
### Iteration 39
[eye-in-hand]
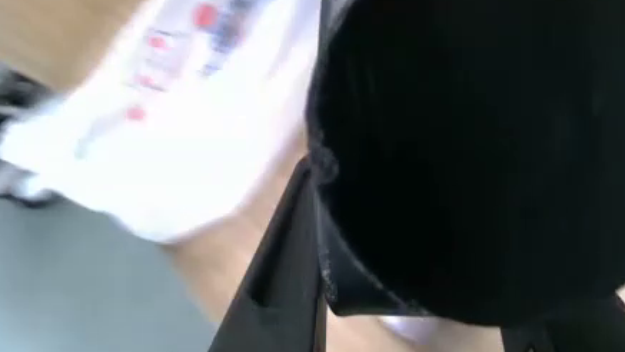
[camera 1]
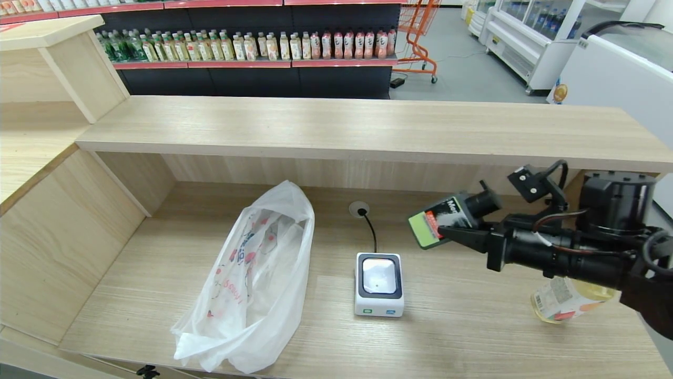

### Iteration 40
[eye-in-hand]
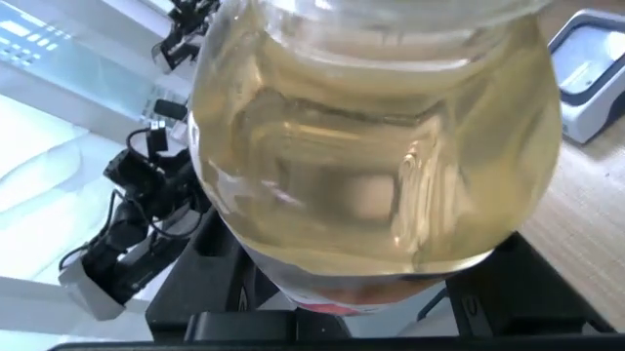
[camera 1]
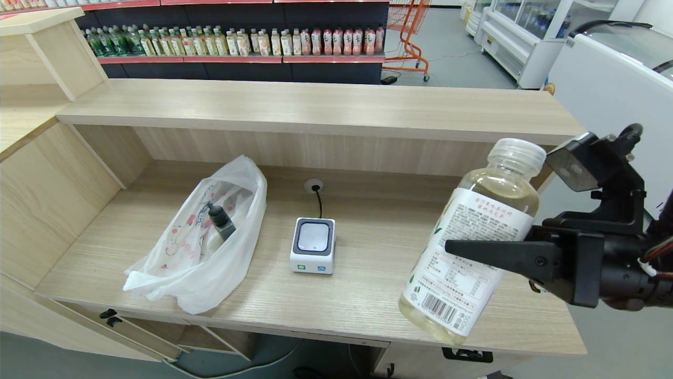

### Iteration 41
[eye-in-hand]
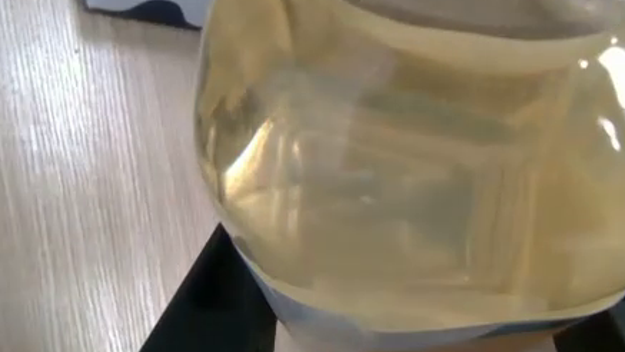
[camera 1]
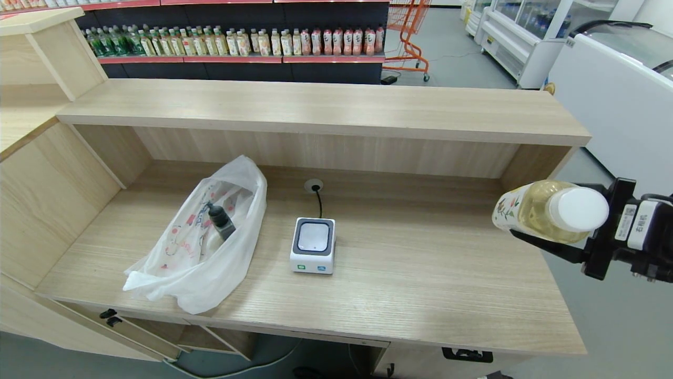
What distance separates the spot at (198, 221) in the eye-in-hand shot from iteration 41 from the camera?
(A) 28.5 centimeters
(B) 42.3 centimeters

B

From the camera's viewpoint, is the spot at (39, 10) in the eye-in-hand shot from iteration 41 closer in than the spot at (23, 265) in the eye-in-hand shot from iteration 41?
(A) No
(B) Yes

A

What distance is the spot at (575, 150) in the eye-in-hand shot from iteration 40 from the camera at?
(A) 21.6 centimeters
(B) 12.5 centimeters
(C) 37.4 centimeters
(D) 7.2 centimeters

C

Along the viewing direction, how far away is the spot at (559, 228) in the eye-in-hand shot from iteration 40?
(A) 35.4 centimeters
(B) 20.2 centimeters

A

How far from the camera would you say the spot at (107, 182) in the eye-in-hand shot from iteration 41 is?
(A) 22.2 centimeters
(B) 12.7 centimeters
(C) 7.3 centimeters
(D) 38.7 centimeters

D

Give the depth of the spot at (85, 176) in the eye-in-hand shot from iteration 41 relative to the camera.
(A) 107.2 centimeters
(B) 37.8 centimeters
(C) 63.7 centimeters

B

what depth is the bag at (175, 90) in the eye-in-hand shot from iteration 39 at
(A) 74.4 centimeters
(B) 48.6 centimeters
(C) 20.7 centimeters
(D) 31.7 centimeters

B

